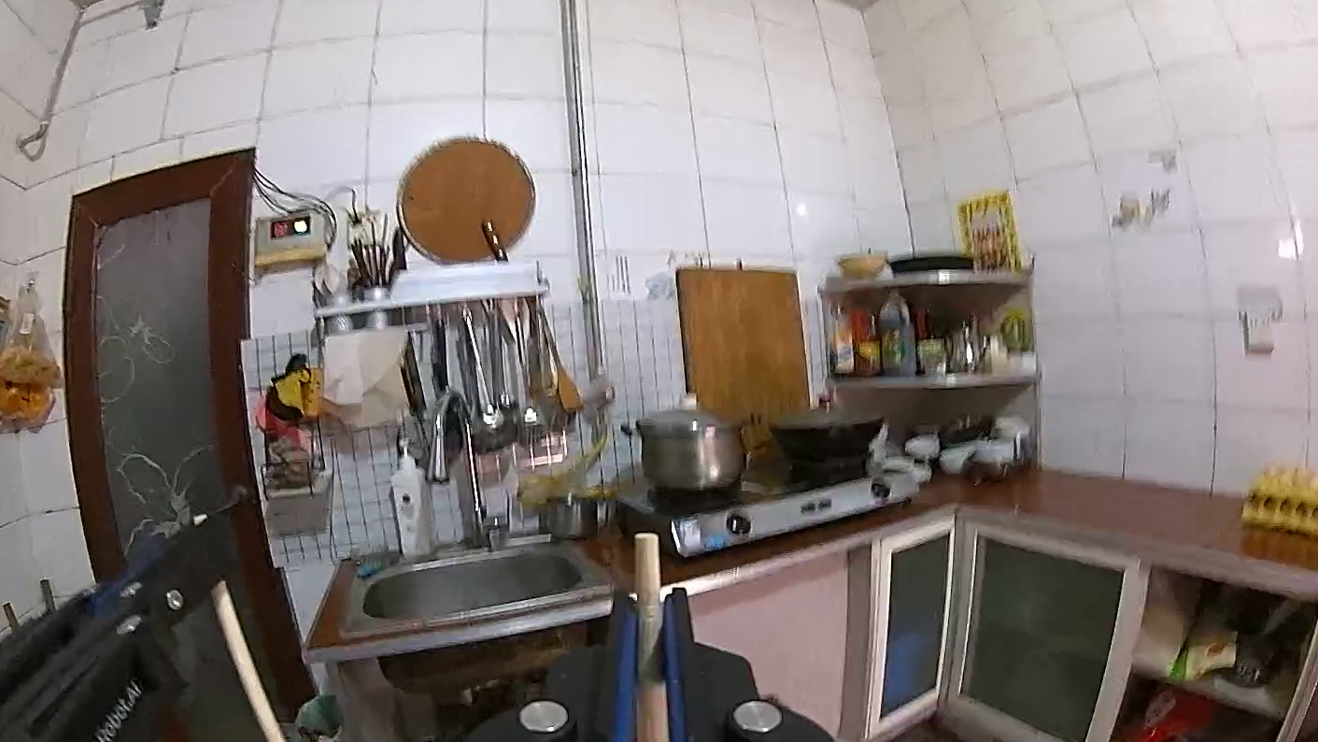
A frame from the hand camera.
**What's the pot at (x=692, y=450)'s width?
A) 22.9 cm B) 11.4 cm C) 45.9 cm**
A

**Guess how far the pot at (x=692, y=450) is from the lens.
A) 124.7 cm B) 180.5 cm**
A

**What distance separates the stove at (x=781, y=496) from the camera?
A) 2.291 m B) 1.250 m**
B

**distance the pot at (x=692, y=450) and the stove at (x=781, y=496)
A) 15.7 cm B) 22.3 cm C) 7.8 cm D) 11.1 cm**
B

